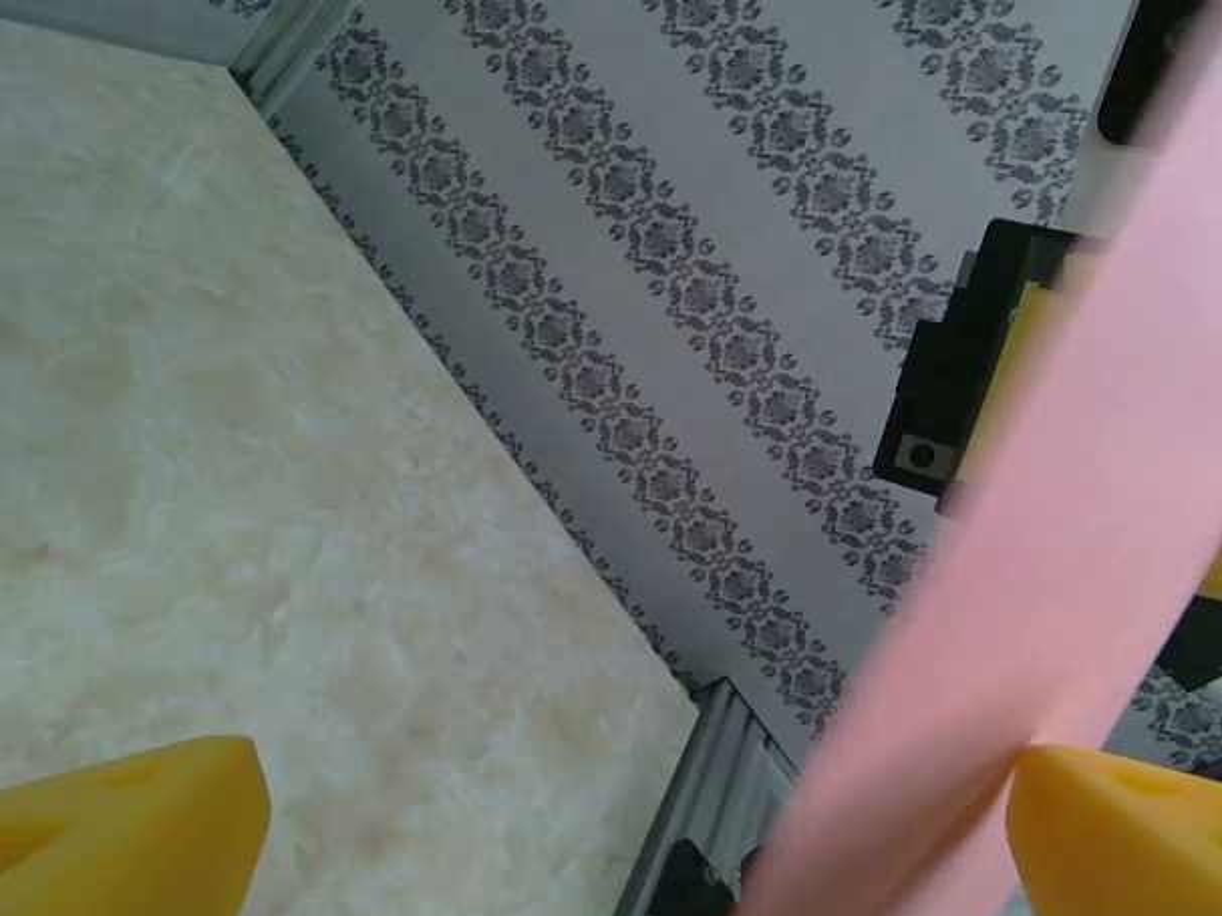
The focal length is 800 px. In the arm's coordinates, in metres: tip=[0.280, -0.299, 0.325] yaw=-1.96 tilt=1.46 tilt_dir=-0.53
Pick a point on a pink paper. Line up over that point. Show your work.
Pink paper: pixel (1138, 441)
Going straight down, the gripper lands at: (638, 779)
Offset right in the picture ≈ 0.006 m
Offset up in the picture ≈ 0.015 m
Picture right, in the arm's axes = (cos(yaw), sin(yaw)) = (cos(-1.96), sin(-1.96)) = (-0.379, -0.925)
Picture up, in the arm's axes = (-sin(yaw), cos(yaw)) = (0.925, -0.379)
Move = offset right × picture right + offset up × picture up = 0.006 × (-0.379, -0.925) + 0.015 × (0.925, -0.379) = (0.012, -0.011) m
Target = tip + move = (0.280, -0.299) + (0.012, -0.011) = (0.292, -0.310) m
Length of the move = √(0.012² + (-0.011)²) = 0.016 m
Lined up to begin with (within 0.02 m)? 0.016 < 0.02, so yes
